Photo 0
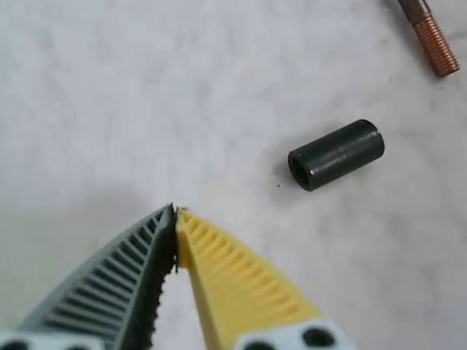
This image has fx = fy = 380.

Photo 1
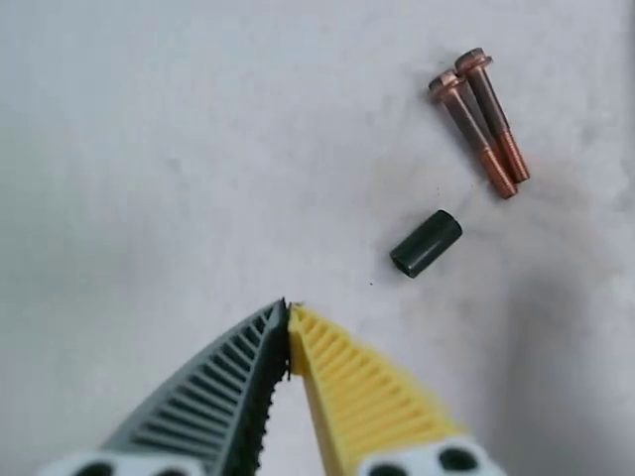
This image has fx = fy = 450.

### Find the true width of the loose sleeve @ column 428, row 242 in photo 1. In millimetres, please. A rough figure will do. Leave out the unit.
17

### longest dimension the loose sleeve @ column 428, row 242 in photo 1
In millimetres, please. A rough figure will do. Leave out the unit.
37

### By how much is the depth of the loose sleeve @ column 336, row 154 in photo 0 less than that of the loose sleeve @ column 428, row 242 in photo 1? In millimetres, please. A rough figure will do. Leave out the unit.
70

